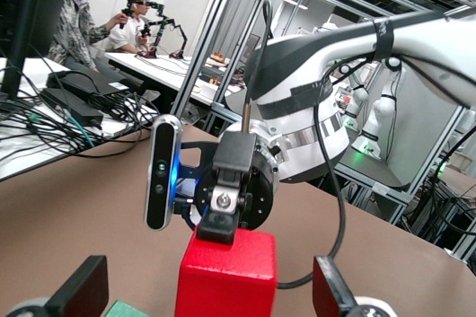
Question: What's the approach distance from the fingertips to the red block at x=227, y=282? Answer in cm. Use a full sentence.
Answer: Depth-wise, along the approach, the red block at x=227, y=282 lies in front of the fingers by 6.4 centimeters.

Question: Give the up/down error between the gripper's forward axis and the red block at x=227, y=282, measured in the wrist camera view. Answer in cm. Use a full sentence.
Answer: In end-effector coordinates, the vertical delta from the gripper's pointing axis to the red block at x=227, y=282 is 4.5 centimeters down.

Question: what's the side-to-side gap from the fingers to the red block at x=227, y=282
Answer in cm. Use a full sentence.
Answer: Centering the tool tip on the red block at x=227, y=282 calls for a sideways translation of 0.6 centimeters to the right.

